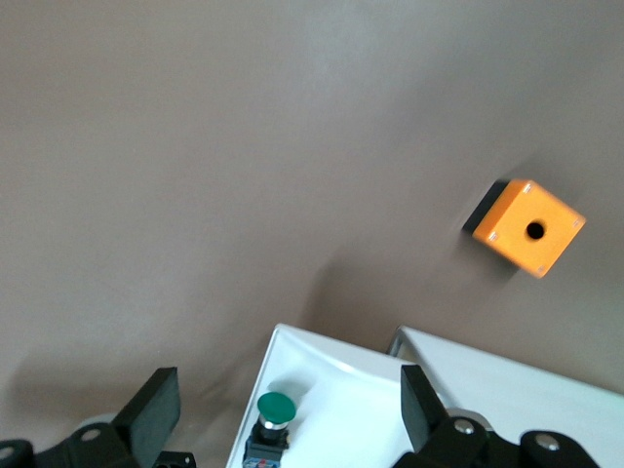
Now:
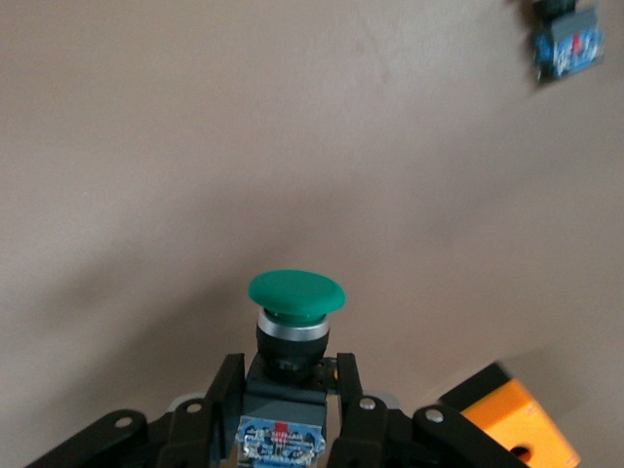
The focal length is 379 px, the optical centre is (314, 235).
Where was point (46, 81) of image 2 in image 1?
[83, 74]
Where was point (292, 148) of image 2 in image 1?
[277, 60]
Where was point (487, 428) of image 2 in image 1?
[500, 216]
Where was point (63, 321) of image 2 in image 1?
[147, 261]
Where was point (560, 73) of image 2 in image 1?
out of view
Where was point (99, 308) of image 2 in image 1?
[171, 241]
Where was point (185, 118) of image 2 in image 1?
[191, 65]
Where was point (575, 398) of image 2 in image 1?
[573, 190]
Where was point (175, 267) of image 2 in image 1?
[218, 187]
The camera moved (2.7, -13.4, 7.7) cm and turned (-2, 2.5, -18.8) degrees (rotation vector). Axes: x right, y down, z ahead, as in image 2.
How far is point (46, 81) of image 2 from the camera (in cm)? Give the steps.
Match in image 1: (83, 74)
Lens distortion: small
Corrected for the turn = (83, 74) rotated by (2, -2.5, 18.8) degrees = (125, -18)
Disparity in y = -18 - 81 = -99 px
Pixels from centre = -18 - 235 = -253 px
Depth = (focal length * move down - pixels from centre * move ahead) / disparity = (379 * (-13.4) - (-253) * 7.7) / (-99) = (-5078.6 - (-1948.1)) / (-99) = -3130.5 / (-99) = 31.6 cm
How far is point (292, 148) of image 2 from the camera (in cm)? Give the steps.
Match in image 1: (277, 60)
Lens distortion: small
Corrected for the turn = (277, 60) rotated by (2, -2.5, 18.8) degrees = (322, 38)
Disparity in y = 38 - 148 = -110 px
Pixels from centre = 38 - 235 = -197 px
Depth = (focal length * move down - pixels from centre * move ahead) / disparity = (379 * (-13.4) - (-197) * 7.7) / (-110) = (-5078.6 - (-1516.9)) / (-110) = -3561.7 / (-110) = 32.4 cm
